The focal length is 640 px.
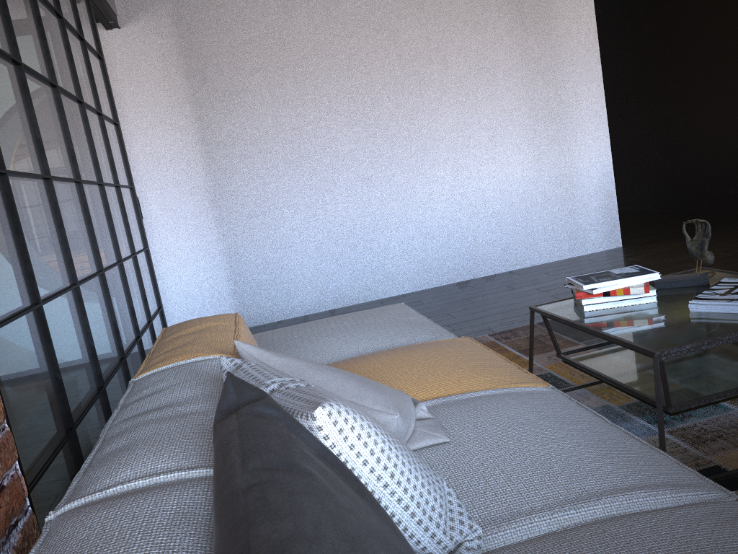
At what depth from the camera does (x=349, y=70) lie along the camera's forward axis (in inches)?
197

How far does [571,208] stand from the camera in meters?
5.53

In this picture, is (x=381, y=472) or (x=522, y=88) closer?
(x=381, y=472)

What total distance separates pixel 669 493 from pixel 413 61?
14.9 ft

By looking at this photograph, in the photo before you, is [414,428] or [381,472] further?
[414,428]

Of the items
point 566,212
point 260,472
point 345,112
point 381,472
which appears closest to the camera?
point 260,472

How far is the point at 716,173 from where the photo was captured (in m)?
6.46

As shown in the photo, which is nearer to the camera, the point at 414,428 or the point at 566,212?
the point at 414,428

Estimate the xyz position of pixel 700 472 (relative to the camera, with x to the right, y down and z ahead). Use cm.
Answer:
(95, 55, 183)

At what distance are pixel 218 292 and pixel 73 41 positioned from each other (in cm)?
233

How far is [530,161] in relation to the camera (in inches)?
213

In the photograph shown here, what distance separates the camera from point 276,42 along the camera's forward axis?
4877mm

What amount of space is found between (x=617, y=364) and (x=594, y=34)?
4.04 meters

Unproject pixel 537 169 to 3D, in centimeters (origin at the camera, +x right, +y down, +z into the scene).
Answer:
(143, -94, 542)

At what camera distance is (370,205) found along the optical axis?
17.0 ft

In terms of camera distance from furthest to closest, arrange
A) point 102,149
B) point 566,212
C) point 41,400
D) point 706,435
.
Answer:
point 566,212 > point 102,149 > point 706,435 > point 41,400

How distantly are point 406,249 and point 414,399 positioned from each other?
3.79 meters

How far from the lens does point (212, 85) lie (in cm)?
483

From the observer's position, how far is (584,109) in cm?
544

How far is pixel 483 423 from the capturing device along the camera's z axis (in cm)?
142

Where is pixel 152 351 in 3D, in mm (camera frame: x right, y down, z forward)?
(-621, 202, 1832)

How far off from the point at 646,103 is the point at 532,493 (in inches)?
284

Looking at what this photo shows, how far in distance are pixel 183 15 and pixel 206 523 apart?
4704mm
